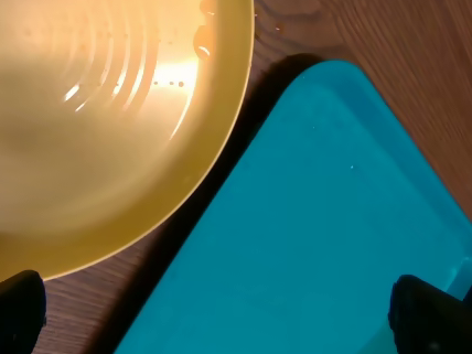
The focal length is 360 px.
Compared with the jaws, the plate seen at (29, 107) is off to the left.
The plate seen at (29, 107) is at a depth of fifteen centimetres.
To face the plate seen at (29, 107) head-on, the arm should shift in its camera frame up.
